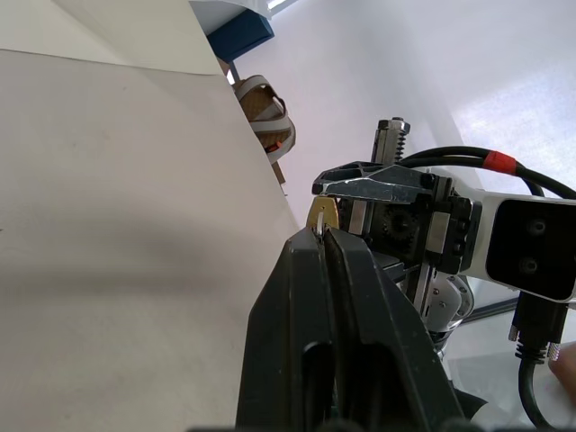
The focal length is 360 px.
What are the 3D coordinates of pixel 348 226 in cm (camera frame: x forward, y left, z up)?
(16.6, -2.8, -0.4)

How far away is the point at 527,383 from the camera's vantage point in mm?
185

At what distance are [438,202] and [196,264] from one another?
0.268 metres

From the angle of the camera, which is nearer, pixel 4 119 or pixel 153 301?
pixel 4 119

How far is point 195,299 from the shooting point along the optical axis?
0.335 meters

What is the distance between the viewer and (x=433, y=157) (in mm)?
185

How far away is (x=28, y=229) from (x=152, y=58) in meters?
0.306

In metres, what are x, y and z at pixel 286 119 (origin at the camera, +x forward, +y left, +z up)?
(1.042, 0.007, 0.292)

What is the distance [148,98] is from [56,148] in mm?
163

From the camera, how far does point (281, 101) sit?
104.1 centimetres

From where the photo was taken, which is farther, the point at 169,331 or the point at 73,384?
the point at 169,331

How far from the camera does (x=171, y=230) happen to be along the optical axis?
34.5 centimetres

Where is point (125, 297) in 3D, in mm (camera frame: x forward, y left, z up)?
(264, 122, -59)

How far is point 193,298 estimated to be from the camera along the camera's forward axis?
13.11 inches

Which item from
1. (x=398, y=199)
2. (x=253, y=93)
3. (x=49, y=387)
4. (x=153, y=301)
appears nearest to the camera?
(x=398, y=199)

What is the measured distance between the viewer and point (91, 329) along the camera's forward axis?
230 mm

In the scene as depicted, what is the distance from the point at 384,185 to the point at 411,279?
5.1 cm

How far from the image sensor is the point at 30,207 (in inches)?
8.90

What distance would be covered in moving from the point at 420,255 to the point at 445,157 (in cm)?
6.0

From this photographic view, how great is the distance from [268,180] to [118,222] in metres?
0.378

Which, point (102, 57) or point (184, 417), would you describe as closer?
point (184, 417)

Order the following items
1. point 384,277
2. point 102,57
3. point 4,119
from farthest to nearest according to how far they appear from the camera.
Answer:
point 102,57 > point 4,119 > point 384,277

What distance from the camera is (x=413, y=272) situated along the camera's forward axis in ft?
0.513
